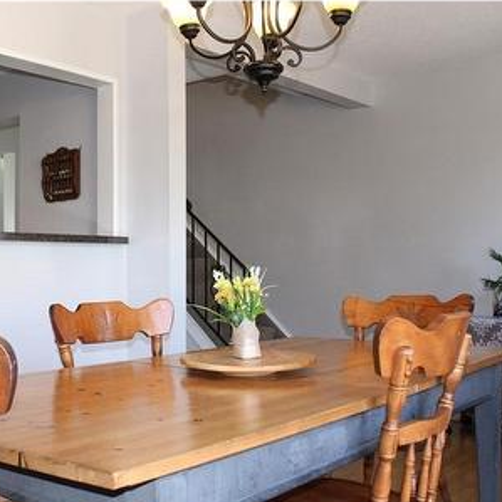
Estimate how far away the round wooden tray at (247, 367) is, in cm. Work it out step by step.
Endpoints: (180, 361), (312, 363)
Actual span ~ 35.2 cm
Span in pixels = sqrt((312 - 180)**2 + (363 - 361)**2) = 132 px
Focal length ~ 710 px
Distance from the camera = focal length * actual span / span in pixels = 710 * 35.2 / 132 = 189.3 cm
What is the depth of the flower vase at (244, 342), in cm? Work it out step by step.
Endpoints: (246, 319), (246, 360)
Actual span ~ 11.4 cm
Span in pixels = 360 - 319 = 41 px
Distance from the camera = focal length * actual span / span in pixels = 710 * 11.4 / 41 = 197.4 cm
